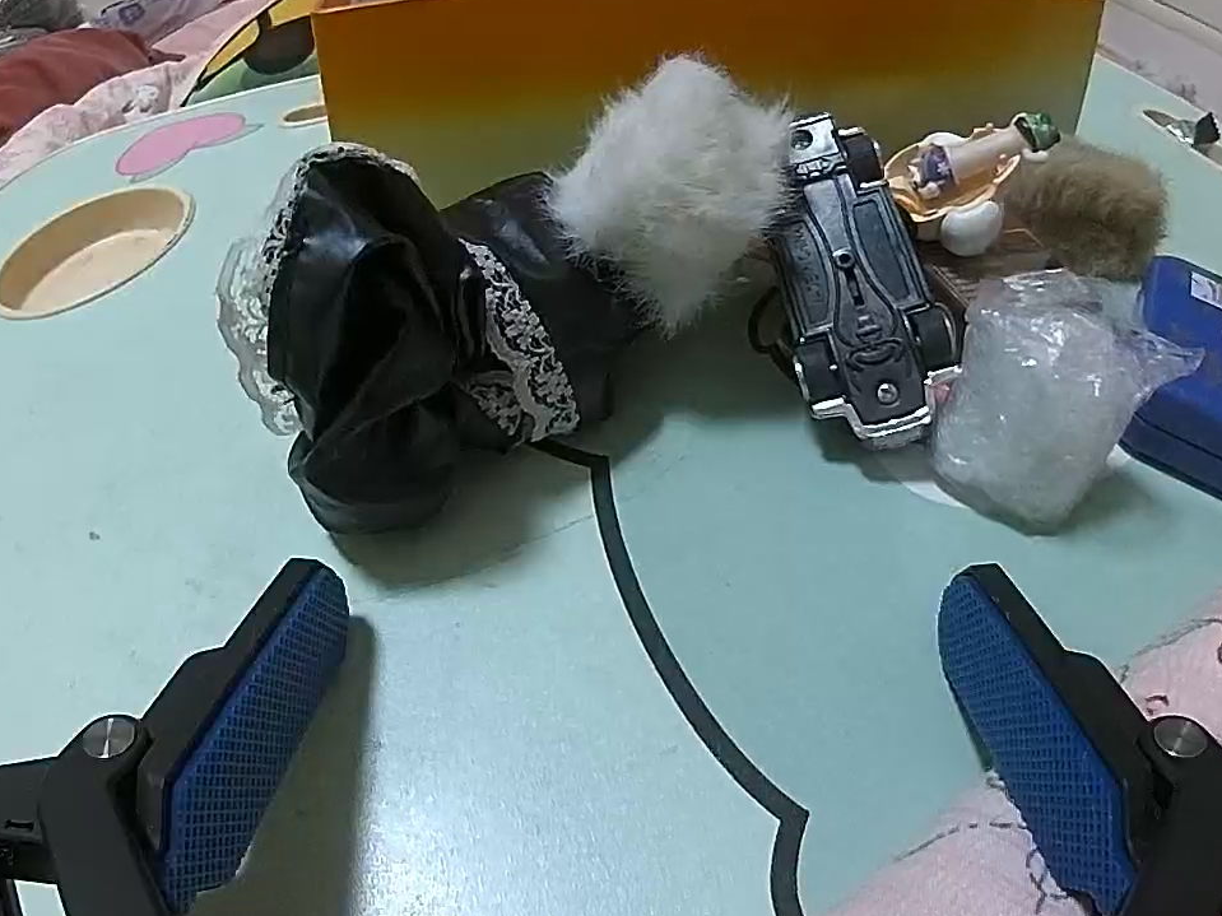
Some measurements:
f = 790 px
[request] With the small figurine as reference, answer right or left: where is the orange box seen at column 707, row 40 in the image?
[reply] Left.
[request] Considering only the image's vertical axis, to reach the brown fur ball, which way does the orange box seen at column 707, row 40 need to move?
[reply] Down.
[request] If the robot picked up the brown fur ball, which horizontal direction would it need to carry it to reach the white fur cuff?
[reply] Left.
[request] Could you check if the silver toy car is to the left or right of the brown fur ball in this image?
[reply] Left.
[request] If the silver toy car were slid to the orange box seen at column 707, row 40, which way would it move in the image, down or up?
[reply] Up.
[request] To reach the orange box seen at column 707, row 40 in this image, which way should the white fur cuff go vertically?
[reply] Up.
